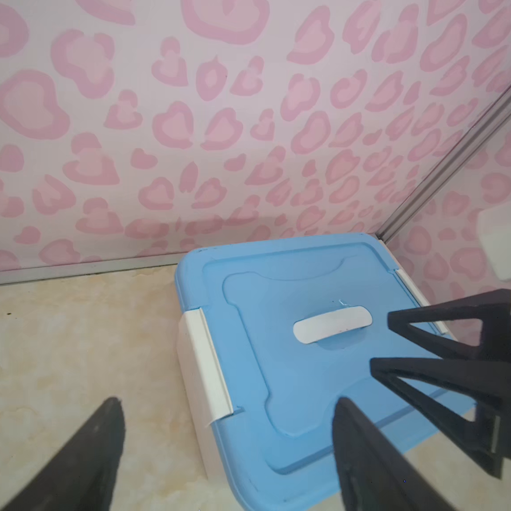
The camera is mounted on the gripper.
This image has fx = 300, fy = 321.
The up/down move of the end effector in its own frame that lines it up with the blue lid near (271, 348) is 13.5cm down.
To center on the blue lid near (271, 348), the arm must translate right.
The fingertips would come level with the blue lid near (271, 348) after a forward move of 16.3cm.
